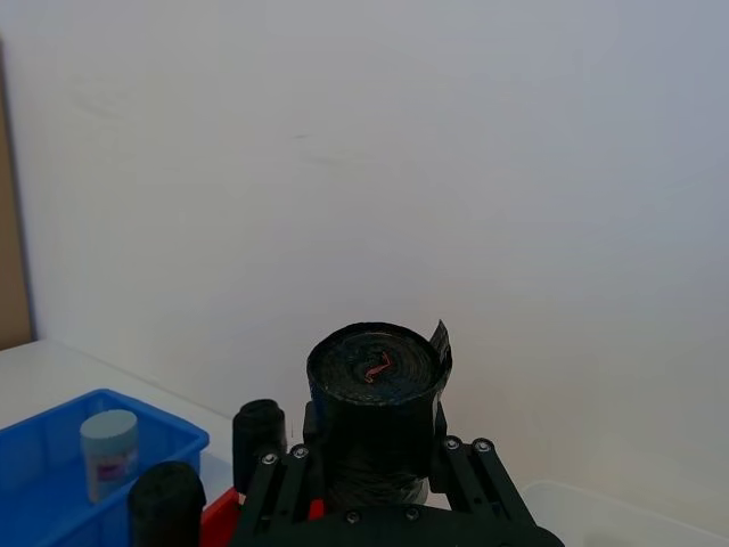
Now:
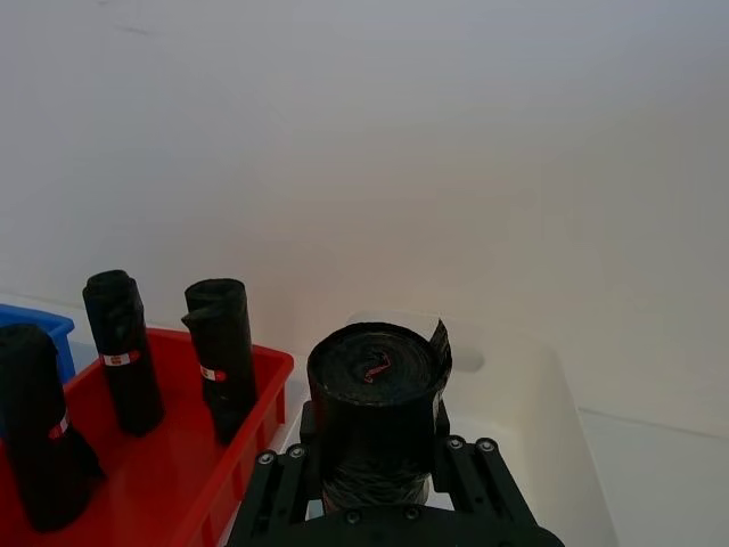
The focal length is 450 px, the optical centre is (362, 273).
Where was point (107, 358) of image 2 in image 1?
[242, 498]
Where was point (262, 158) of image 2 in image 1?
[425, 290]
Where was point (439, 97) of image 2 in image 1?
[649, 244]
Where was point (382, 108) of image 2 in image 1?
[573, 251]
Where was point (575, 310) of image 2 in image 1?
out of view
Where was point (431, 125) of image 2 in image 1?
[635, 275]
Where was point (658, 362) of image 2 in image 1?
out of view
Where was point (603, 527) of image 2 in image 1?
out of view
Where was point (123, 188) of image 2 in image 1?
[277, 302]
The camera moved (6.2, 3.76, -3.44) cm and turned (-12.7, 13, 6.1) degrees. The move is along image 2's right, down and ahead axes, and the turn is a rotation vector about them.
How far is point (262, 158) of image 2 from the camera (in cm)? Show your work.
Same point in image 1: (425, 290)
Lens distortion: small
With the camera's turn undone = (425, 290) rotated by (12.7, -13, -6.1) degrees = (318, 188)
Disparity in x = 318 − 262 = 56 px
Pixels from centre = 318 − 362 = -44 px
Depth = (focal length × move right − pixels from centre × move ahead) / disparity = (450 × 6.2 − (-44) × (-3.44)) / 56 = (2790 − 151.36) / 56 = 2638.64 / 56 = 47.1 cm
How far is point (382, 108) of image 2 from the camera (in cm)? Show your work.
Same point in image 1: (573, 251)
Lens distortion: small
With the camera's turn undone = (573, 251) rotated by (12.7, -13, -6.1) degrees = (456, 137)
Disparity in x = 456 − 382 = 74 px
Pixels from centre = 456 − 362 = 94 px
Depth = (focal length × move right − pixels from centre × move ahead) / disparity = (450 × 6.2 − 94 × (-3.44)) / 74 = (2790 − (-323.36)) / 74 = 3113.36 / 74 = 42.1 cm
